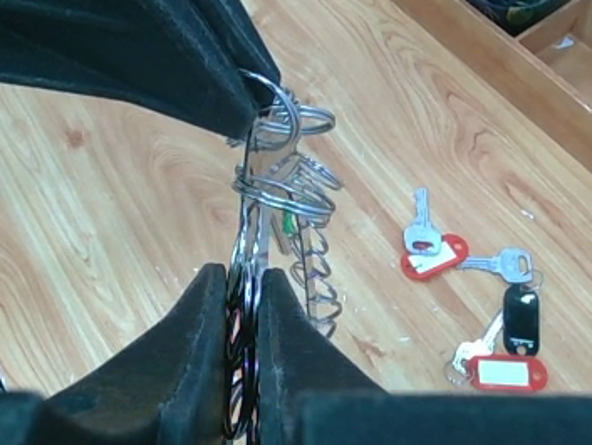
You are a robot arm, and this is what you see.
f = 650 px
What is the depth value of the spot at (519, 235)? Measure in m. Number only. -> 0.450
is the spot at (151, 172) closer than 0.7 meters to the camera -> yes
Work out how far the spot at (124, 319) is from the camera's viewpoint. Measure in m. Number only. -> 0.420
What's the depth of the spot at (49, 249) in this frame? Measure in m. Number only. -> 0.442
